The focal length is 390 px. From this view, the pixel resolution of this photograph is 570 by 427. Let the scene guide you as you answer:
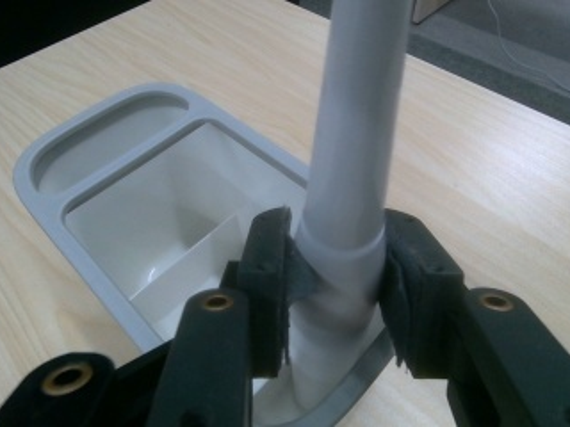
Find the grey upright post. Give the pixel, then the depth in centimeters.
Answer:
(360, 134), 7.0 centimeters

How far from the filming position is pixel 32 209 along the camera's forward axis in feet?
0.434

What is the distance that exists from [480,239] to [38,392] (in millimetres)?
245

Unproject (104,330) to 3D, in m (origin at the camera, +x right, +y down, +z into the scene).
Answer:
(-0.103, 0.067, 0.224)

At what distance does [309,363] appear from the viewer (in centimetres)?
9.3

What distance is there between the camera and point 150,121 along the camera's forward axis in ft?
0.557

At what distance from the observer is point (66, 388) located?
0.056m

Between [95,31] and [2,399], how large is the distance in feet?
1.177

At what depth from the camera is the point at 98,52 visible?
15.23 inches

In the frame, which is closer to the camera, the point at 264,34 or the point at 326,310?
the point at 326,310

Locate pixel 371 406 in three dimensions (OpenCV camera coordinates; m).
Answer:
(0.043, 0.097, 0.192)

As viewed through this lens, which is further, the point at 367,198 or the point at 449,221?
the point at 449,221

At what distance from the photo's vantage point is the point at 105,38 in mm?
402

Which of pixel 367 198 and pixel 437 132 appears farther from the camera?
pixel 437 132

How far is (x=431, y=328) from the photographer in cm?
7.3

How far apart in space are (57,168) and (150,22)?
0.327 m

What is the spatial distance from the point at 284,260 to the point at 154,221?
132mm

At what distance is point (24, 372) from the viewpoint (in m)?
0.213
